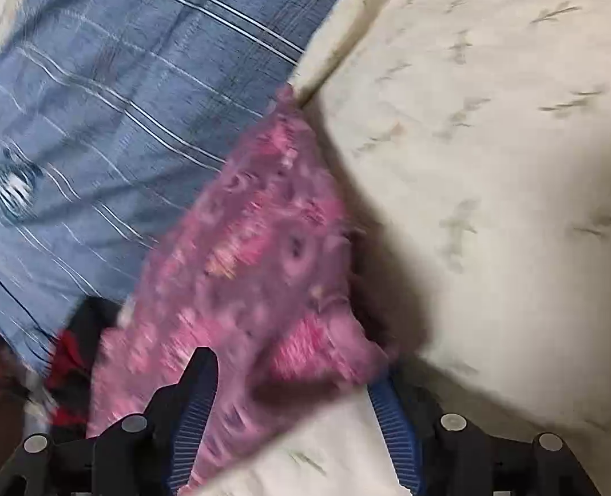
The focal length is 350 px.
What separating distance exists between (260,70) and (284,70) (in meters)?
0.025

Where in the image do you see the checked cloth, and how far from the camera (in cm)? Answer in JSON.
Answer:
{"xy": [120, 71], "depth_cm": 32.6}

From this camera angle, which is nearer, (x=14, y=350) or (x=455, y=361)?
(x=455, y=361)

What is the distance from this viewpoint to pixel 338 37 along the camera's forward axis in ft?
0.881

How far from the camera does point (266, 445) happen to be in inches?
5.43

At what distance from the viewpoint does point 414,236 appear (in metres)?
0.125

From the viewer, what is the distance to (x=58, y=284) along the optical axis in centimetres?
49.3

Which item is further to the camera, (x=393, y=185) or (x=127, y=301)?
(x=127, y=301)

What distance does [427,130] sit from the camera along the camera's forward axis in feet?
0.457

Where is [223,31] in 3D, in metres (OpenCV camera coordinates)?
(-0.079, -0.221, 0.303)

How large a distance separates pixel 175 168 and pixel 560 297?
1.289 feet

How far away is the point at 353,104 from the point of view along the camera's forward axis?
0.206 meters

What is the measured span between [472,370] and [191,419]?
0.079 metres

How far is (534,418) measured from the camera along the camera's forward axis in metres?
0.069

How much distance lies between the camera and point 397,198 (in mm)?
139

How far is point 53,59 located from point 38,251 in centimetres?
31.9

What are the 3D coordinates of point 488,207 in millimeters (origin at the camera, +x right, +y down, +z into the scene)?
(59, -13, 103)

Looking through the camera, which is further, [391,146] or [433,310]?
[391,146]

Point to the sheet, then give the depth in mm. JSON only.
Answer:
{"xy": [537, 129], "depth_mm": 93}
